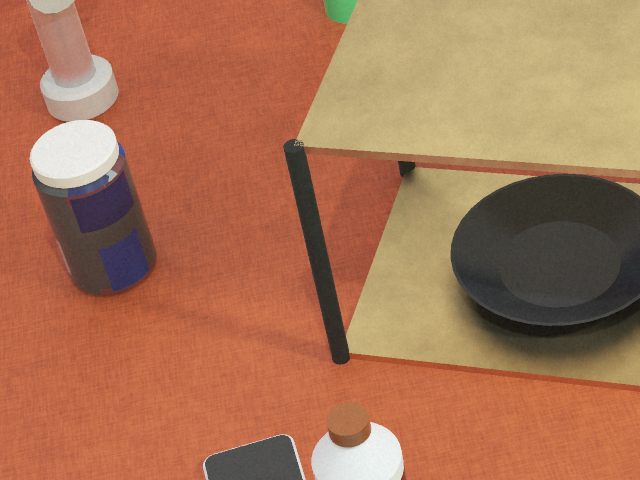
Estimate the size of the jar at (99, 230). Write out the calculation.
Real size: about 15.8 cm
Edges: (64, 123), (120, 291)
Size in the image = sqrt((120 - 64)^2 + (291 - 123)^2) = 177 px
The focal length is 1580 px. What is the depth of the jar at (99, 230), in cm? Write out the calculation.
Distance = focal length * real size / size in the image = 1580 * 15.8 / 177 = 141.0 cm
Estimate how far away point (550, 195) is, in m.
1.39
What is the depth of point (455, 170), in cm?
145.4
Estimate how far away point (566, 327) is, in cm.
129.5
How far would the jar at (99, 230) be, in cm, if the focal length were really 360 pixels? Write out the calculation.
Distance = focal length * real size / size in the image = 360 * 15.8 / 177 = 32.1 cm
